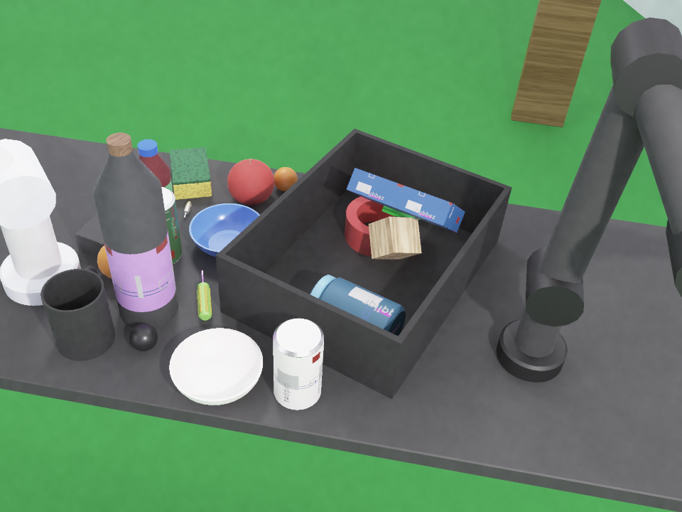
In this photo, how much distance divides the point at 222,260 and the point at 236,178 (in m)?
0.27

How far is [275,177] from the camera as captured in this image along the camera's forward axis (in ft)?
4.40

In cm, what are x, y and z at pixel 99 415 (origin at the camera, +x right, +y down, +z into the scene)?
(-60.9, 40.3, 186.2)

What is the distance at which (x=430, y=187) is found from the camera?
50.87 inches

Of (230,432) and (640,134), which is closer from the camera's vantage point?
(640,134)

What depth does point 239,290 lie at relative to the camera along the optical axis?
1.08 metres

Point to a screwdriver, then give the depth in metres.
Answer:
[204,300], 1.129 metres

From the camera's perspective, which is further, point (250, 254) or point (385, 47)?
point (385, 47)

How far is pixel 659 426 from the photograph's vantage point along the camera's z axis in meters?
1.03

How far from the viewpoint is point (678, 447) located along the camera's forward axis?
1.00 metres

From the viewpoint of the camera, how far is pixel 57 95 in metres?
2.94

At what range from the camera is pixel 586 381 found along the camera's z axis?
107.8 cm

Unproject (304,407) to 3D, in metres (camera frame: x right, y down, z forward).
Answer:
(-0.050, 0.208, 1.009)

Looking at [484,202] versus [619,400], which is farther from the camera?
[484,202]

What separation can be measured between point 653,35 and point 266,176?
27.90 inches

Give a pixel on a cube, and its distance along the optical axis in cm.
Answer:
(394,237), 114.2 cm

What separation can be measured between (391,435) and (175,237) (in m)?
0.47

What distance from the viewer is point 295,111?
2.95 m

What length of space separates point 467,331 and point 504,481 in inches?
31.66
